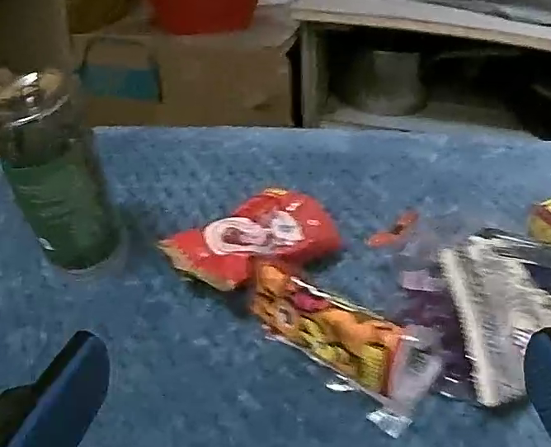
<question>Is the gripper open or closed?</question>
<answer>It's open.</answer>
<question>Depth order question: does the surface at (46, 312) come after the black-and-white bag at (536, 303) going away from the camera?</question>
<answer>yes</answer>
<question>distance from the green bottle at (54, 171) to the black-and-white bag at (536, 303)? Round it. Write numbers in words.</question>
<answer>ten inches</answer>
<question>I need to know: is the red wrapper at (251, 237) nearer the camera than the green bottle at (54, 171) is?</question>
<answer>no</answer>
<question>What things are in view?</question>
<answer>A clear bottle with a green label, several colourful wrappers or packets, a blue surface, a cardboard box and a shelf.</answer>
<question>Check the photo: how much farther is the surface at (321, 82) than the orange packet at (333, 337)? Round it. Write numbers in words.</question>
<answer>twenty-three inches</answer>
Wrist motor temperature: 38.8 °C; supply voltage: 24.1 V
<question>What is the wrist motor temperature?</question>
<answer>38.8 °C</answer>
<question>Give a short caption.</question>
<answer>Snack packets and a bottle on blue fabric</answer>
